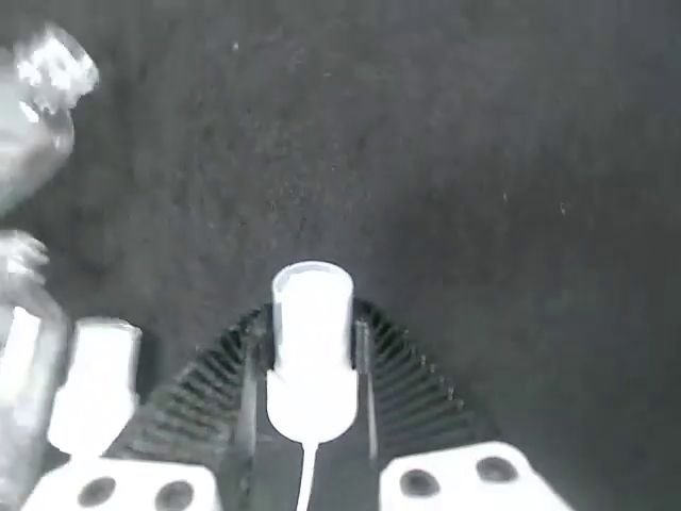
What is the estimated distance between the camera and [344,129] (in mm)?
162

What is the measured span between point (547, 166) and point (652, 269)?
0.05 m

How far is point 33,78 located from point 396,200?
117 millimetres

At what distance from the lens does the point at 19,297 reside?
0.16 m

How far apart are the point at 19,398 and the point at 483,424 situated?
0.15 m

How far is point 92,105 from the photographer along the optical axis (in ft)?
0.53

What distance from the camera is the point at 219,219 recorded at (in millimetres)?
165

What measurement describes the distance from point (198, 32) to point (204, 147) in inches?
1.45

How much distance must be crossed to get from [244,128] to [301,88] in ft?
0.08

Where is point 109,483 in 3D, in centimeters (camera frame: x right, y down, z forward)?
(-3.9, 3.7, 7.7)

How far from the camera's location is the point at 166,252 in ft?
0.55

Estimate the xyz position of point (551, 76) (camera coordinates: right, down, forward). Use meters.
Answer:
(0.067, -0.060, 0.160)

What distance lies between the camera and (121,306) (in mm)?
169

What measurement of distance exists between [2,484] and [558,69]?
23.0 cm

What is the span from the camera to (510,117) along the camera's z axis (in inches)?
6.37

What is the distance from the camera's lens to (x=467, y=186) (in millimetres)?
165

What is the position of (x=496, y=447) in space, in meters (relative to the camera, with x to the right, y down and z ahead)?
(0.025, 0.033, 0.083)

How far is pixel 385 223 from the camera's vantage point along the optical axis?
0.17 metres
